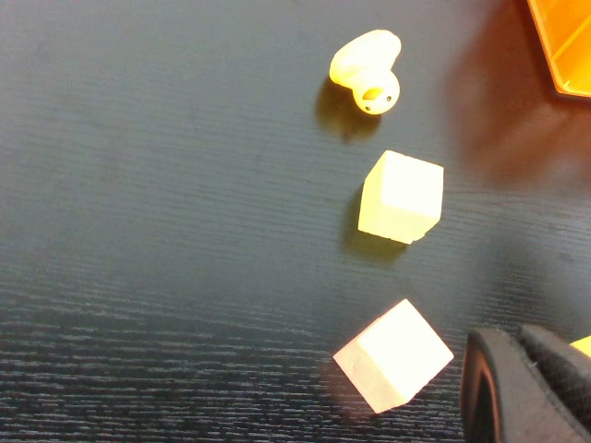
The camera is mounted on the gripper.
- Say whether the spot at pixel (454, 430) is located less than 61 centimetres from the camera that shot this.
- yes
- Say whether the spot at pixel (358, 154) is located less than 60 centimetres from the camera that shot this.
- yes
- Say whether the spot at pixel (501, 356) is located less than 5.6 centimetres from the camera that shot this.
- no
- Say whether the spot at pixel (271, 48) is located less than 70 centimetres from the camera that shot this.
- yes
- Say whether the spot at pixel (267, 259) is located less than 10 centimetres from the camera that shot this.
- no
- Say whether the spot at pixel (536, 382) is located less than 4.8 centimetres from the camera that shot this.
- no
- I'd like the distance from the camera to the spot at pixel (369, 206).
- around 33.1 centimetres
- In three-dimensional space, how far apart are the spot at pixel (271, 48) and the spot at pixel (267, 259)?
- around 16.4 centimetres
